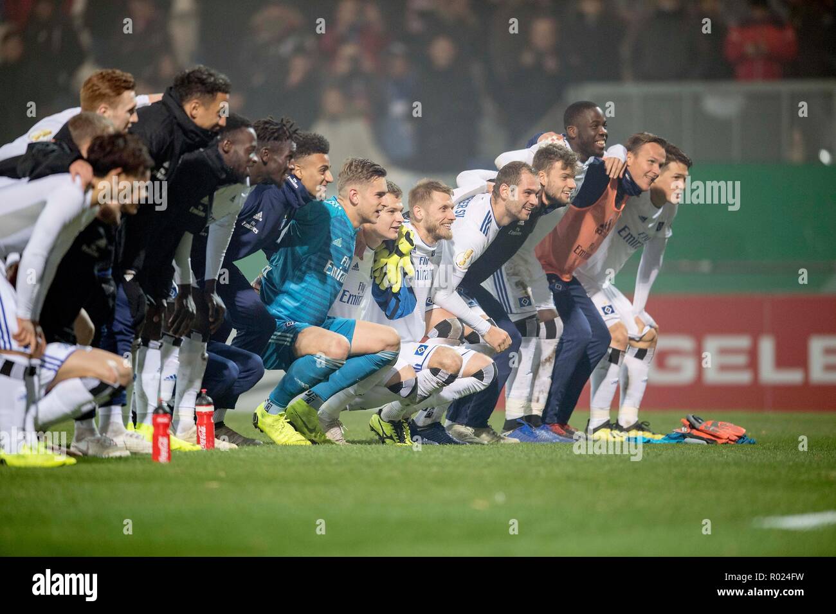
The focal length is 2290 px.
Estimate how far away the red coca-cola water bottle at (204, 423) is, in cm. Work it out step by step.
Edge pixels: (203, 390), (206, 449)
True span ≈ 36.2 cm
Apparent span = √((206 - 203)² + (449 - 390)²) = 59 px
Distance = focal length · true span / apparent span = 2290 · 36.2 / 59 = 1405.1 cm
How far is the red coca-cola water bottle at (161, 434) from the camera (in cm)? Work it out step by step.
Edge pixels: (161, 400), (161, 463)
True span ≈ 32.1 cm
Apparent span = 463 - 400 = 63 px
Distance = focal length · true span / apparent span = 2290 · 32.1 / 63 = 1166.8 cm
